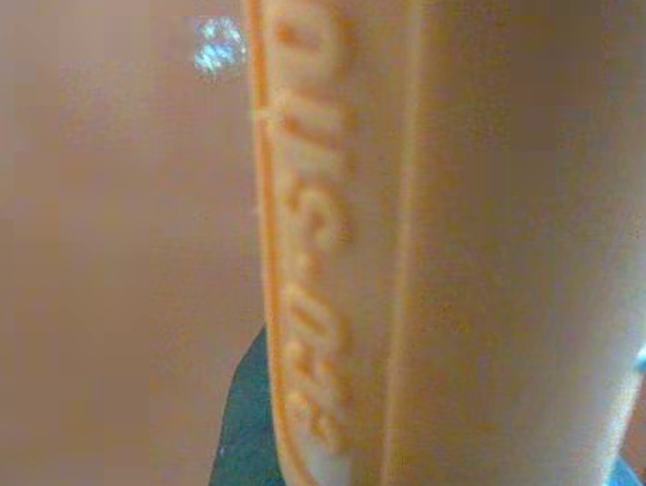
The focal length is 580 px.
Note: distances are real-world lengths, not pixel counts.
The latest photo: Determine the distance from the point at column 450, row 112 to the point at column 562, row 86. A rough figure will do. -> 1 cm.
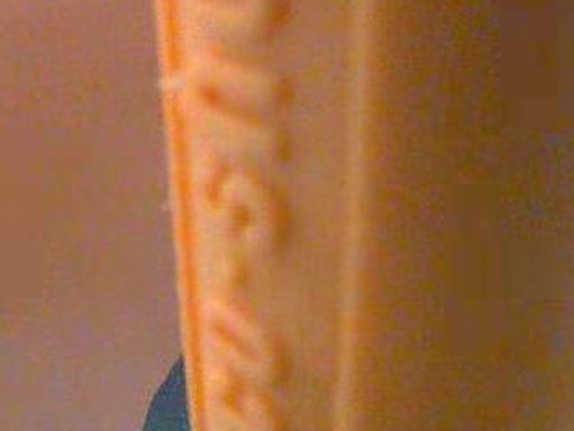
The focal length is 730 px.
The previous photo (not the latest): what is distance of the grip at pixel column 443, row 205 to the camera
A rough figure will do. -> 5 cm.
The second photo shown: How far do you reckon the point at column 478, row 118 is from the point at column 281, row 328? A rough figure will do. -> 2 cm.
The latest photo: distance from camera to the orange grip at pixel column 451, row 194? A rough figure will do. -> 5 cm.
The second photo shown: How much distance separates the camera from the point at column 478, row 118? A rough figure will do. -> 4 cm.
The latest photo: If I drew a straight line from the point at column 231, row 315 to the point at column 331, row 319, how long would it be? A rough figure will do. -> 1 cm.
